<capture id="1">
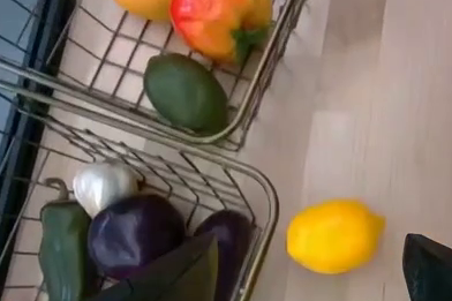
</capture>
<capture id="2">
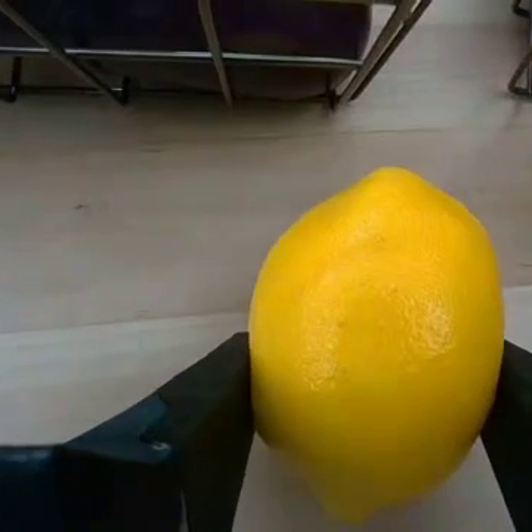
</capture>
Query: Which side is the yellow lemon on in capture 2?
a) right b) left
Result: a
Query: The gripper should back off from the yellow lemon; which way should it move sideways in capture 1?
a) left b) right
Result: a
